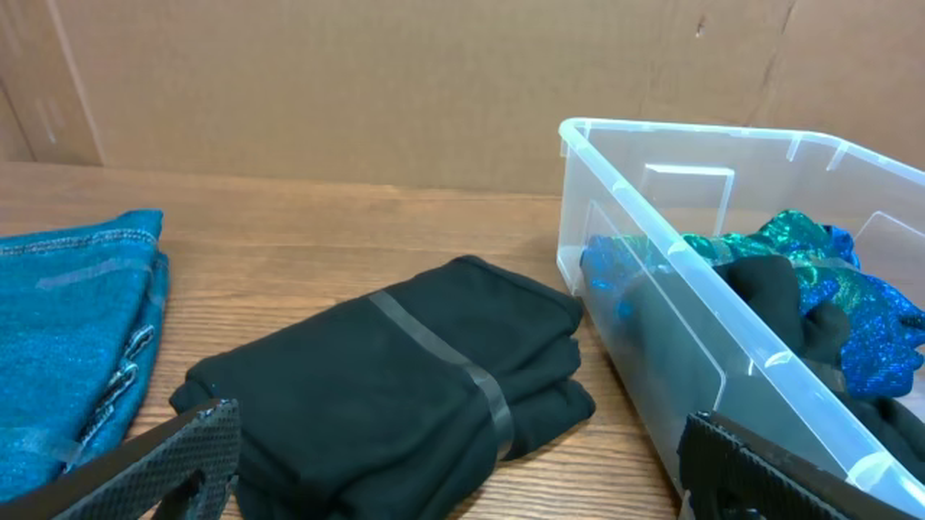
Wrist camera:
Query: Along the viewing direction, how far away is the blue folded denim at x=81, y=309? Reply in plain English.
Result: About 11.7 inches from the camera.
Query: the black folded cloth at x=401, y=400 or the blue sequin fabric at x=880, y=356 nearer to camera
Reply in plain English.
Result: The black folded cloth is nearer the lens.
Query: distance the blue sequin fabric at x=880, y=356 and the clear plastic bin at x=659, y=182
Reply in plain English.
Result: Estimated: 8.6 inches.
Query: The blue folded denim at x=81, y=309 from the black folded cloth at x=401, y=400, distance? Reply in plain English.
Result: About 8.6 inches.
